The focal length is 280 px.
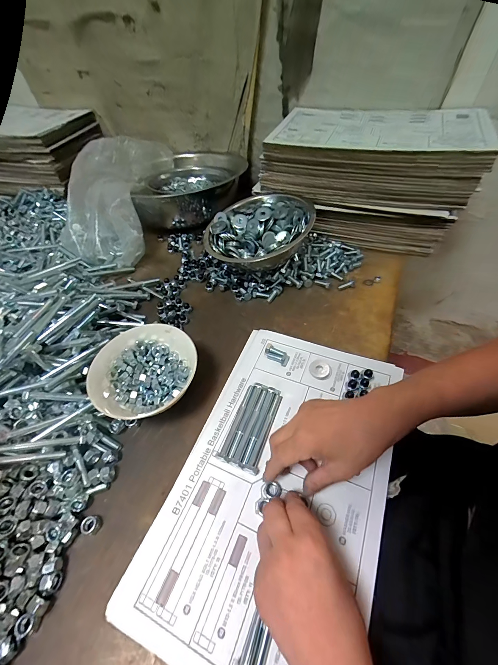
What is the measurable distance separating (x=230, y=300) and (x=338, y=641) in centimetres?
45.9

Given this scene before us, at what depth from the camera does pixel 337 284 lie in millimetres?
559

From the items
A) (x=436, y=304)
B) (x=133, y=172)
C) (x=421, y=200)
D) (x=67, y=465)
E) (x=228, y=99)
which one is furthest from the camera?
(x=436, y=304)

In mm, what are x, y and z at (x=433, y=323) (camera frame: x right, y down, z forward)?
(667, -31, 1013)

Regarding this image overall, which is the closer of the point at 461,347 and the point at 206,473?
the point at 206,473

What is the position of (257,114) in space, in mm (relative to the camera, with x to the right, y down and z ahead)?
(21, -551, 711)

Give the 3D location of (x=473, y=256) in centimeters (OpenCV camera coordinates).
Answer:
(62.7, -21.1, 78.5)

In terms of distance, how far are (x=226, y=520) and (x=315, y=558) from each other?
12.5cm

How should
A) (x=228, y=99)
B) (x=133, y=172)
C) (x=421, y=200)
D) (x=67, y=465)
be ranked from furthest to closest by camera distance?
(x=133, y=172), (x=228, y=99), (x=421, y=200), (x=67, y=465)

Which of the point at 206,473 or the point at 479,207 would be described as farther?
the point at 479,207

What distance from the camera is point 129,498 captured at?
1.124ft

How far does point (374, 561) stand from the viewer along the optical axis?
276 mm

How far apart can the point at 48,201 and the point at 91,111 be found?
0.323m

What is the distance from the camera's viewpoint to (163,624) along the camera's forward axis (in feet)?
0.854

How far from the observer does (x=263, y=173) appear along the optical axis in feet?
1.910

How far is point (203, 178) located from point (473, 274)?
842 mm

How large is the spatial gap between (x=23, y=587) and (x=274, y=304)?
1.579ft

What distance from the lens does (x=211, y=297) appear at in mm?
564

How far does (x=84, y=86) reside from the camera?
0.826 meters

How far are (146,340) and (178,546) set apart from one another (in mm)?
267

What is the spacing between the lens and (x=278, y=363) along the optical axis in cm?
43.1

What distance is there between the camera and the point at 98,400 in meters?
0.359

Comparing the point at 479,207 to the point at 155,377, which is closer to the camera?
the point at 155,377
